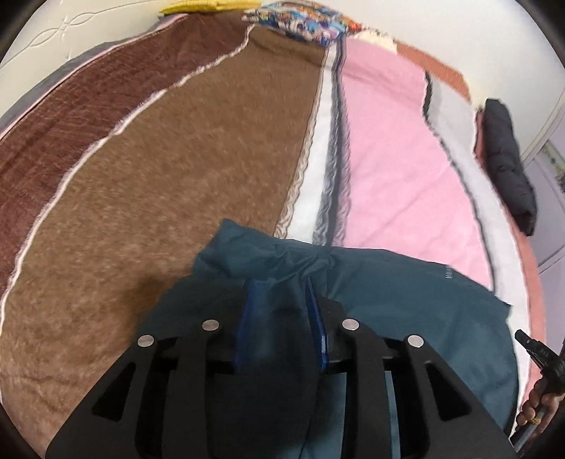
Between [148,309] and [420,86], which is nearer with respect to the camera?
[148,309]

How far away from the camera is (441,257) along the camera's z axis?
9.23 inches

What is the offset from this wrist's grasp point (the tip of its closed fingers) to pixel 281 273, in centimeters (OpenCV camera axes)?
(0.1, -0.2, 3.4)

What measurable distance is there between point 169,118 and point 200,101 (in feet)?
0.220

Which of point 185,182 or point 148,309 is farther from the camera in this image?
point 185,182

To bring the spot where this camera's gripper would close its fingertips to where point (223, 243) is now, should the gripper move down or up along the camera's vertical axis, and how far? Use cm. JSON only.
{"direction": "up", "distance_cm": 2.5}

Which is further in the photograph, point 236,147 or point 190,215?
point 236,147

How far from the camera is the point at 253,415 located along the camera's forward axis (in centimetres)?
9.5

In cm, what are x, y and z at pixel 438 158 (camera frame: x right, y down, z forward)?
(38.3, -17.8, 40.7)

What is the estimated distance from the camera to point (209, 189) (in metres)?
0.209

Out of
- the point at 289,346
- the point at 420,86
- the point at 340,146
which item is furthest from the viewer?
the point at 420,86

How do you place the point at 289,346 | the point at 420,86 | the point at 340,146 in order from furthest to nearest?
the point at 420,86 > the point at 340,146 > the point at 289,346

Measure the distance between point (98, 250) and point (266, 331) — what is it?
16.5cm

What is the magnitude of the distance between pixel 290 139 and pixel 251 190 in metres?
0.111

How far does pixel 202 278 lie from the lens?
6.20 inches

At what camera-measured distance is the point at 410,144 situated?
1.265ft

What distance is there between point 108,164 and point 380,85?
789 mm

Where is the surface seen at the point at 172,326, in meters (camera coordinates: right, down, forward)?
(-0.070, 0.061, 0.118)

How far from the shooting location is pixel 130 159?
0.204 metres

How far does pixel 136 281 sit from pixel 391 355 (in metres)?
0.181

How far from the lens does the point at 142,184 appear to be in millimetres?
192

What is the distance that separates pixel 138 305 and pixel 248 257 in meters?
0.100

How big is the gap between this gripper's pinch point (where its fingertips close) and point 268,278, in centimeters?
3.4

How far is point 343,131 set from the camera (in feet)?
1.062

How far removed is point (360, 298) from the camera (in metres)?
0.156

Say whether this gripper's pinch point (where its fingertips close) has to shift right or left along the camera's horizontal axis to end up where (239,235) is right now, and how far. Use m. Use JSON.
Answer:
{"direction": "left", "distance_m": 0.033}

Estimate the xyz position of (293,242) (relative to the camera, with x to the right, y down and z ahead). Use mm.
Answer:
(11, 9, 180)
